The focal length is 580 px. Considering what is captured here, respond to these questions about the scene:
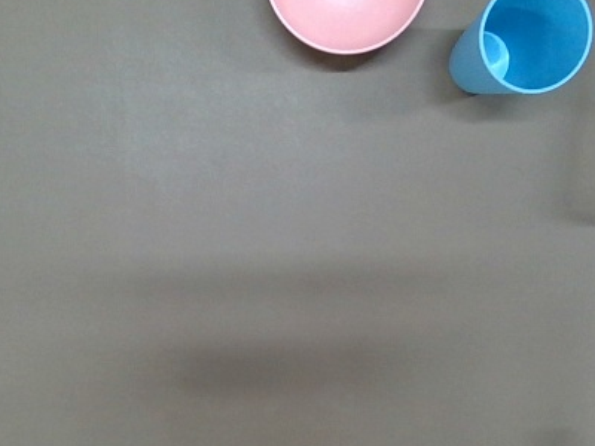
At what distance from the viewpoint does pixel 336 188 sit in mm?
548

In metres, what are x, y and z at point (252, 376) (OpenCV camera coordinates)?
(-0.045, 0.152, 0.556)

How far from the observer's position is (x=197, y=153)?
534mm

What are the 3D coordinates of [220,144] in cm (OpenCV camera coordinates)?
(-7.2, -7.2, 53.6)

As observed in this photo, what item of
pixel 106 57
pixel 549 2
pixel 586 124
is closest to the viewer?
pixel 549 2

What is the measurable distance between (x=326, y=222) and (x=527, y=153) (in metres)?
0.197

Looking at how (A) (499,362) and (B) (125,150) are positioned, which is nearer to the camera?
(B) (125,150)

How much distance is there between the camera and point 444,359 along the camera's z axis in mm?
570

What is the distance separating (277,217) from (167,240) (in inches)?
4.18

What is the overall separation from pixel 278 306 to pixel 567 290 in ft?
0.917

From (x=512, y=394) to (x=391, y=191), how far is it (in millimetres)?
238

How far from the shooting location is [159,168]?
0.532 metres

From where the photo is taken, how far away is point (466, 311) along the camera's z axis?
0.568 meters

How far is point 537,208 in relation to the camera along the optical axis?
565 mm

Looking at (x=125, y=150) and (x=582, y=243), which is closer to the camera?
(x=125, y=150)

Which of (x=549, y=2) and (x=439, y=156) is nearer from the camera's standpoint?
(x=549, y=2)

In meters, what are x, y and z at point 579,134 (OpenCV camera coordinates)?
(0.260, -0.081, 0.563)

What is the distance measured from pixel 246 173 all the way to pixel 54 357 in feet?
0.853

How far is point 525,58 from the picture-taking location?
20.59 inches

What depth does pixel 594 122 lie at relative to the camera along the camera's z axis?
0.563 m

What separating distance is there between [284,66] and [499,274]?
0.283 metres

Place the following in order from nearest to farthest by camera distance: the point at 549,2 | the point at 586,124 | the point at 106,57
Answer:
the point at 549,2 < the point at 106,57 < the point at 586,124

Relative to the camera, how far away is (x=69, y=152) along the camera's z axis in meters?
0.524
